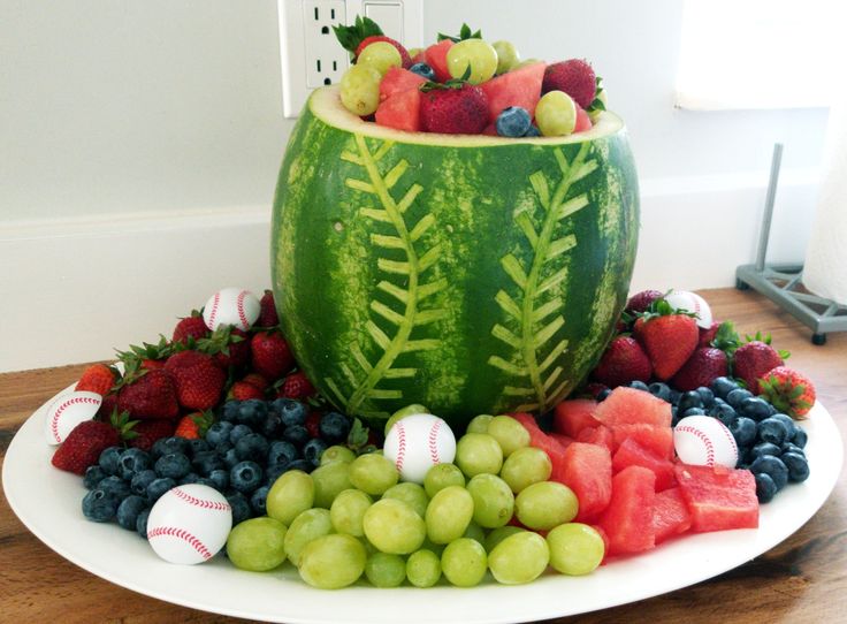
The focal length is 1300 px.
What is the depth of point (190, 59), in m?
0.81
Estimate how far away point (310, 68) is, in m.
0.83
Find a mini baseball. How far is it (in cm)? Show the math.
Position in the image: (189, 524)
Endpoints: (151, 546), (226, 501)
Size in the image = √((226 − 151)² + (546 − 501)²) = 87 px
Physical size ≈ 3.9 cm
Distance from the camera = focal length × physical size / size in the image = 1300 × 3.9 / 87 = 58.3 cm
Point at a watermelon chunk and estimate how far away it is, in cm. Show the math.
Position in the image: (631, 511)
Endpoints: (624, 554), (636, 466)
Size in the image = √((636 − 624)² + (554 − 466)²) = 89 px
Physical size ≈ 4.1 cm
Distance from the camera = focal length × physical size / size in the image = 1300 × 4.1 / 89 = 59.9 cm
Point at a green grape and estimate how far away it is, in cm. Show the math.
Position in the image: (333, 561)
Endpoints: (298, 570), (366, 553)
Size in the image = √((366 − 298)² + (570 − 553)²) = 70 px
Physical size ≈ 3.0 cm
Distance from the camera = focal length × physical size / size in the image = 1300 × 3.0 / 70 = 55.7 cm
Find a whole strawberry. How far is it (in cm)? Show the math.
Position in the image: (453, 108)
Endpoints: (420, 106), (488, 113)
Size in the image = √((488 − 420)² + (113 − 106)²) = 68 px
Physical size ≈ 3.3 cm
Distance from the camera = focal length × physical size / size in the image = 1300 × 3.3 / 68 = 63.1 cm
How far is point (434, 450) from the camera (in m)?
0.62
